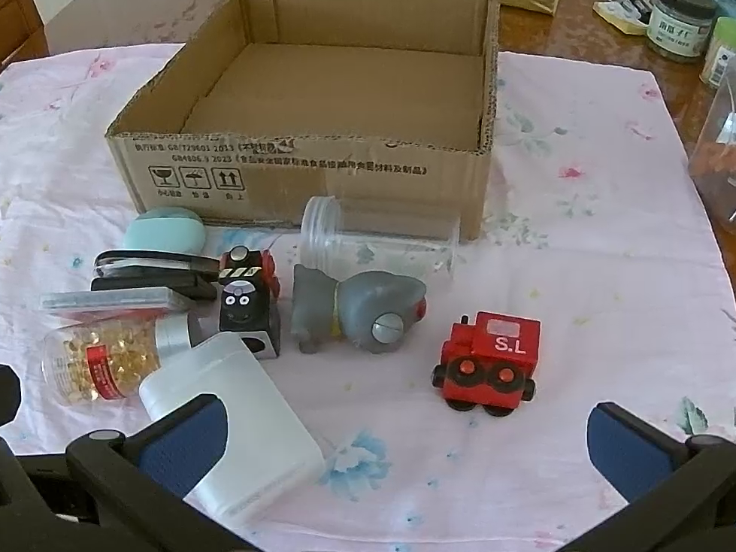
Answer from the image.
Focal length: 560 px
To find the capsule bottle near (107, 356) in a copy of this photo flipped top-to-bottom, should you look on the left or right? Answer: left
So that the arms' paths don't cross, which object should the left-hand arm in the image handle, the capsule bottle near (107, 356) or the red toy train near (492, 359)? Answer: the capsule bottle
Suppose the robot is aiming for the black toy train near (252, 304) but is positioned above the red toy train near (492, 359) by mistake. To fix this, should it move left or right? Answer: left
